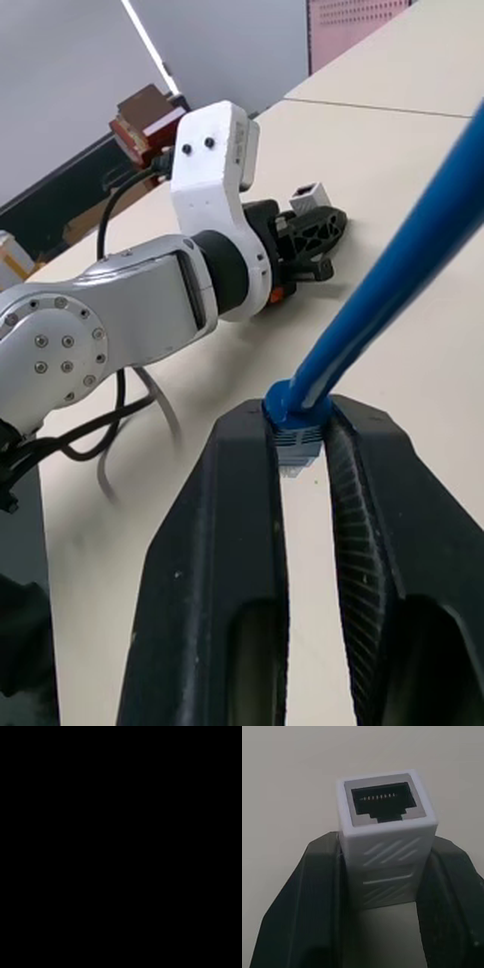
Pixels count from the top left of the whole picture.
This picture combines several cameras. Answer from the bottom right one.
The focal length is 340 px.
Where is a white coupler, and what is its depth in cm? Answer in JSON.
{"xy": [386, 834], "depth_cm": 7.1}
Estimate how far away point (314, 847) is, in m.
0.08
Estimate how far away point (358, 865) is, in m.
0.08
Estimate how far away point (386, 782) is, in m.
0.08
